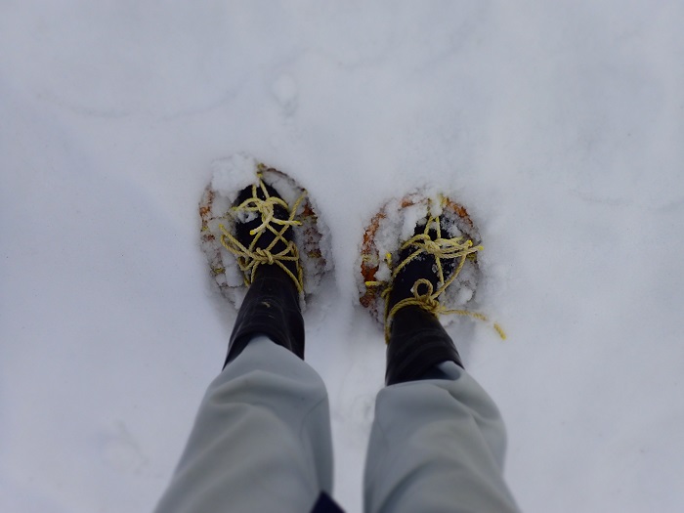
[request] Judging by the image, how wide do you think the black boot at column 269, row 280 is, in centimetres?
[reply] 9 cm wide.
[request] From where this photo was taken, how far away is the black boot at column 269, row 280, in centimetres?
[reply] Its depth is about 135 cm.
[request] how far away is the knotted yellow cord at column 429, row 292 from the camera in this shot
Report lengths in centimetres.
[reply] That's 134 cm.
